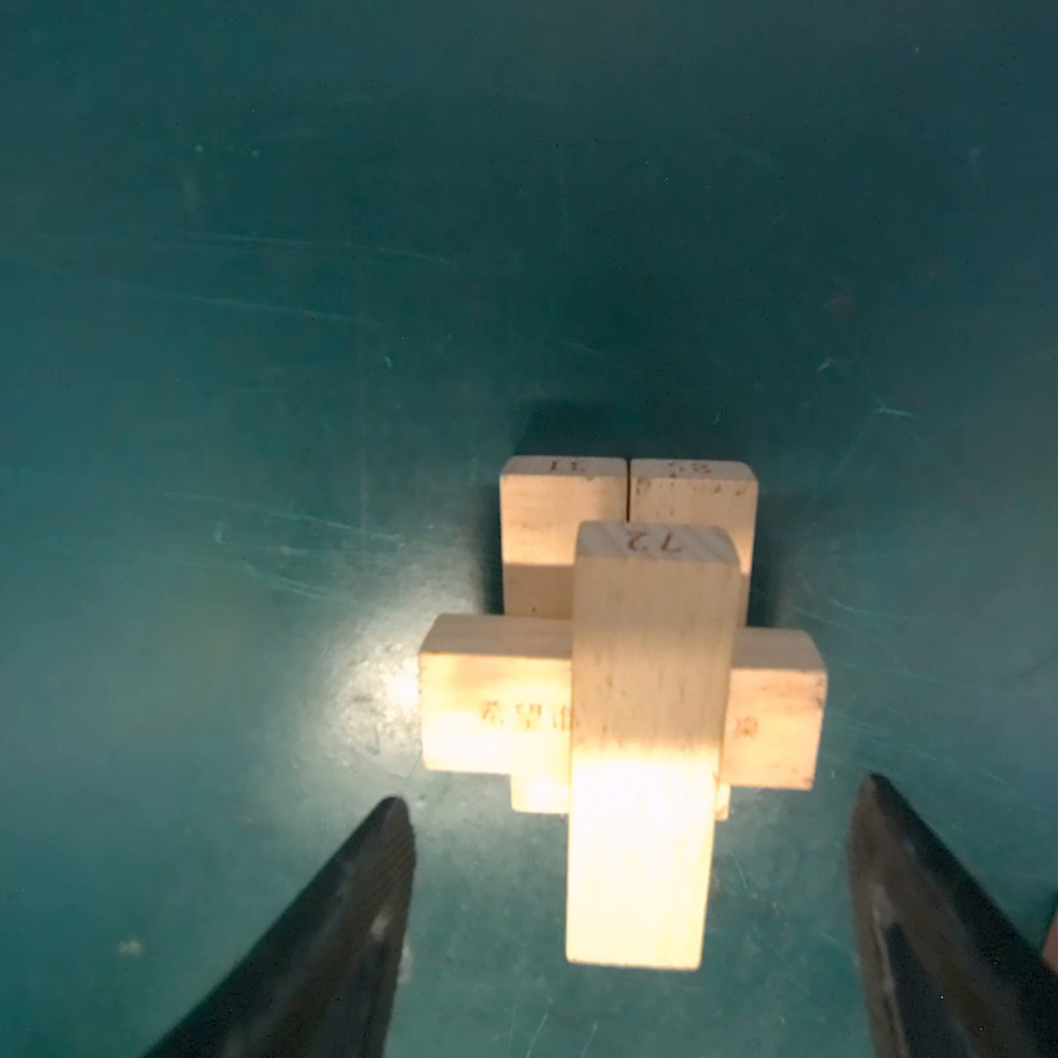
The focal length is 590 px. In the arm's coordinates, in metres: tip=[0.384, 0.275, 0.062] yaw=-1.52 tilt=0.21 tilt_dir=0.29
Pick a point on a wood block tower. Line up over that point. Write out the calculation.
Wood block tower: pixel (639, 733)
Where the gripper would land: (596, 806)
Offset right in the image ≈ 0.008 m
Offset up in the image ≈ 0.013 m
Image right, in the arm's axes = (cos(yaw), sin(yaw)) = (cos(-1.52), sin(-1.52)) = (0.051, -0.999)
Image up, in the arm's axes = (-sin(yaw), cos(yaw)) = (0.999, 0.051)
Move = offset right × image right + offset up × image up = 0.008 × (0.051, -0.999) + 0.013 × (0.999, 0.051) = (0.013, -0.007) m
Target = tip + move = (0.384, 0.275) + (0.013, -0.007) = (0.397, 0.268) m
Length of the move = √(0.013² + (-0.007)²) = 0.015 m
Lined up to begin with (within 0.02 m)? 0.015 < 0.02, so yes
